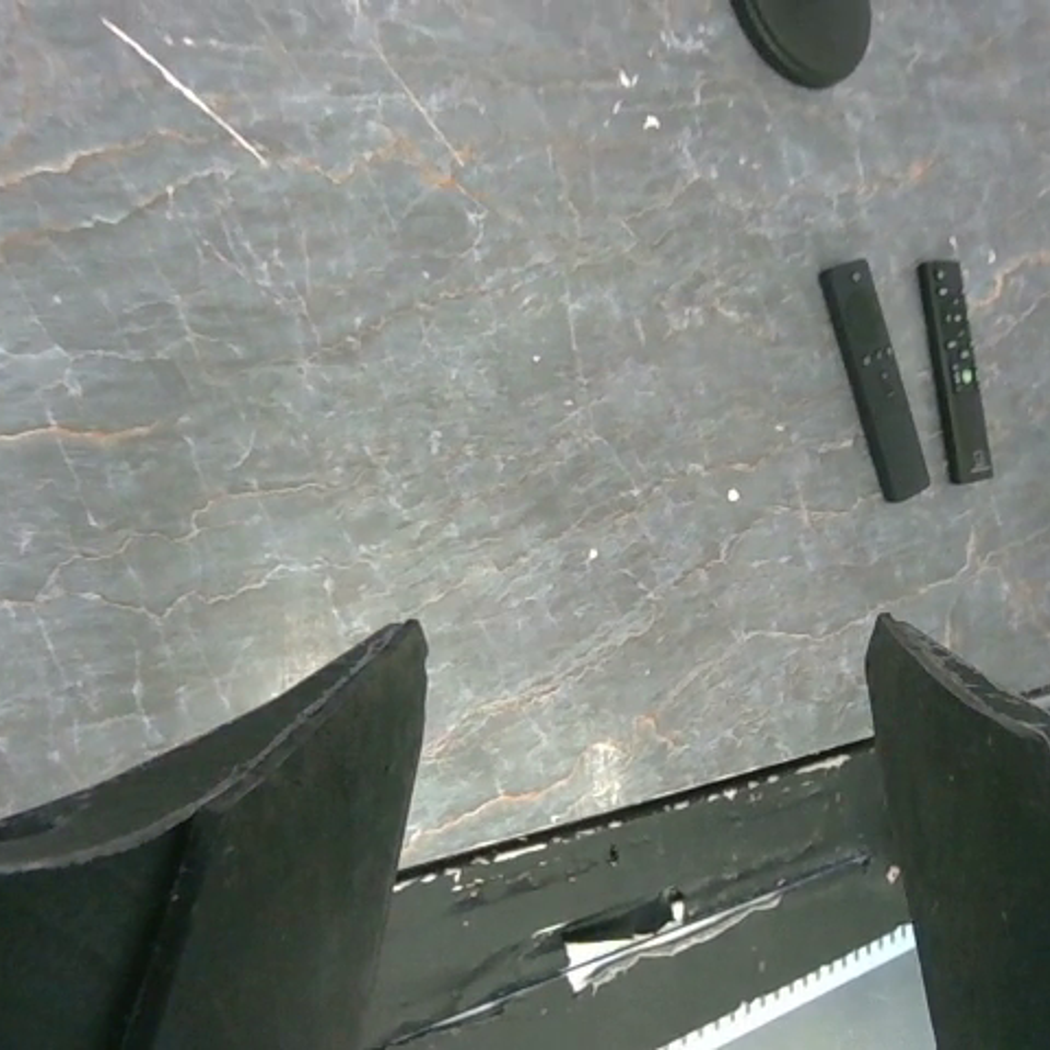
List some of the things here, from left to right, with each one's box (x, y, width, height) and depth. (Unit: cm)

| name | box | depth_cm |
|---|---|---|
| black remote control | [818, 260, 112, 243] | 58.3 |
| black remote control | [917, 260, 76, 223] | 63.3 |

